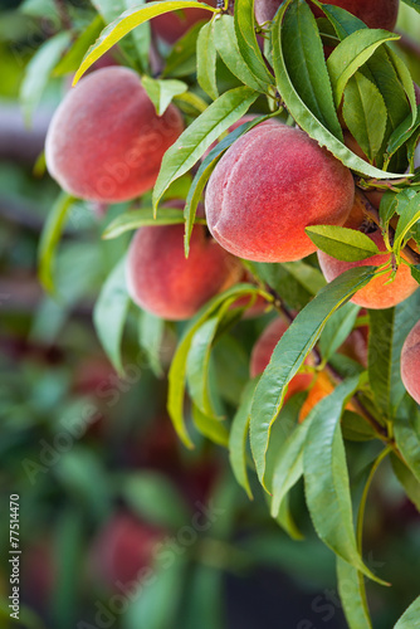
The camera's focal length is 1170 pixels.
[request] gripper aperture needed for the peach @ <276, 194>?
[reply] 71mm
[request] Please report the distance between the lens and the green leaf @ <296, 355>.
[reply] Maybe 546mm.
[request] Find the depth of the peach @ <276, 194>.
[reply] Maybe 562mm.
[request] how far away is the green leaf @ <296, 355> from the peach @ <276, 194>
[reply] My estimate is 79mm.
